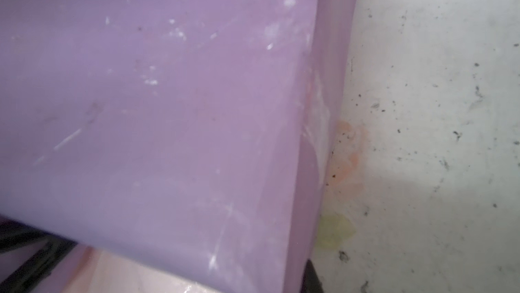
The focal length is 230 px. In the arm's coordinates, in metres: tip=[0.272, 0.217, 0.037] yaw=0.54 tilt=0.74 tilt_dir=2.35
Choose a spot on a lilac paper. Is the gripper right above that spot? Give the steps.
Lilac paper: pixel (156, 65)
Spot straight below the gripper: (300, 257)
Offset right in the picture ≈ -0.040 m
Offset up in the picture ≈ 0.071 m
Picture right, in the arm's axes = (cos(yaw), sin(yaw)) = (cos(0.54), sin(0.54)) = (0.858, 0.514)
Picture up, in the arm's axes = (-sin(yaw), cos(yaw)) = (-0.514, 0.858)
Move = offset right * picture right + offset up * picture up = -0.040 * (0.858, 0.514) + 0.071 * (-0.514, 0.858) = (-0.071, 0.040) m
Goal = tip + move = (0.272, 0.217) + (-0.071, 0.040) = (0.201, 0.257) m
Distance to move = sqrt((-0.071)^2 + 0.040^2) = 0.081 m
Lined up (within 0.02 m)? 0.081 >= 0.02, so no
